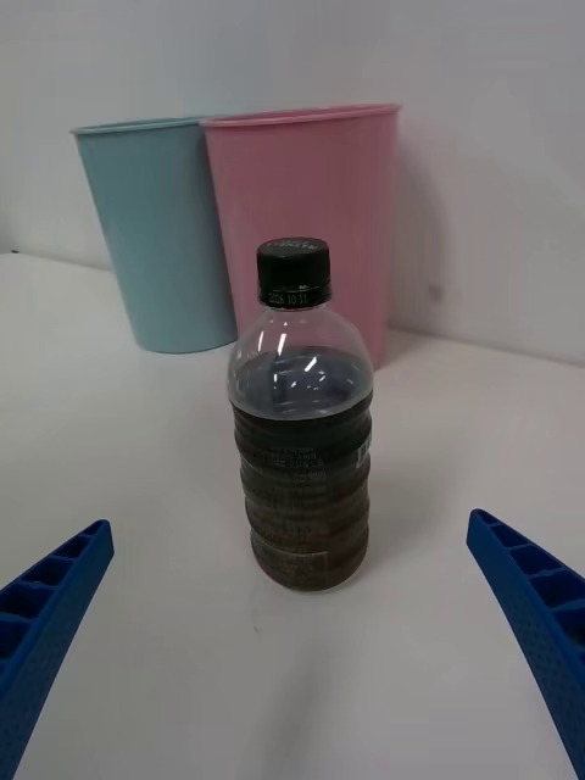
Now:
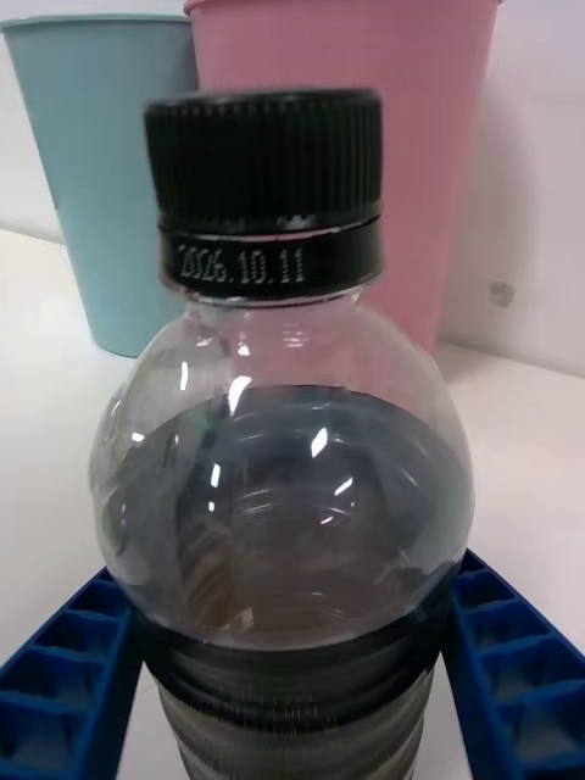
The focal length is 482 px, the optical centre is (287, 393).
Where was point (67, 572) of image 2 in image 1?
[148, 481]
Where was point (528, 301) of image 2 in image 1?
[452, 297]
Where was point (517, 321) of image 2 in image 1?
[446, 312]
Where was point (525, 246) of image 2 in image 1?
[446, 258]
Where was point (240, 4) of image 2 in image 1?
[236, 134]
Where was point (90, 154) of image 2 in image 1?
[137, 214]
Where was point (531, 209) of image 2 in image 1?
[446, 232]
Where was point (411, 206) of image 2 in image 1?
[350, 243]
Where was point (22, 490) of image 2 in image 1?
[108, 441]
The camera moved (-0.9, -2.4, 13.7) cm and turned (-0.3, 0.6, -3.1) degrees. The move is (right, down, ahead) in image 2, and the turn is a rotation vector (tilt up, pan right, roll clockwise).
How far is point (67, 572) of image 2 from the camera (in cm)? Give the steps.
Match in image 1: (148, 481)
Lens distortion: small
Without the rotation = (148, 481) rotated by (0.3, -0.6, 3.1) degrees = (138, 471)
Shift in y = 471 - 572 = -101 px
Pixels from centre = 471 - 393 = 78 px
Depth = (focal length * move down - pixels from centre * move ahead) / shift = (482 * (-2.4) - 78 * 13.7) / (-101) = (-1156.8 - 1068.6) / (-101) = -2225.4 / (-101) = 22.0 cm
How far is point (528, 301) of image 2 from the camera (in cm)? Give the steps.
Match in image 1: (452, 297)
Lens distortion: small
Without the rotation = (452, 297) rotated by (0.3, -0.6, 3.1) degrees = (452, 304)
Shift in x = 452 - 528 = -76 px
Pixels from centre = 452 - 287 = 165 px
Depth = (focal length * move right - pixels from centre * move ahead) / shift = (482 * (-0.9) - 165 * 13.7) / (-76) = (-433.8 - 2260.5) / (-76) = -2694.3 / (-76) = 35.5 cm
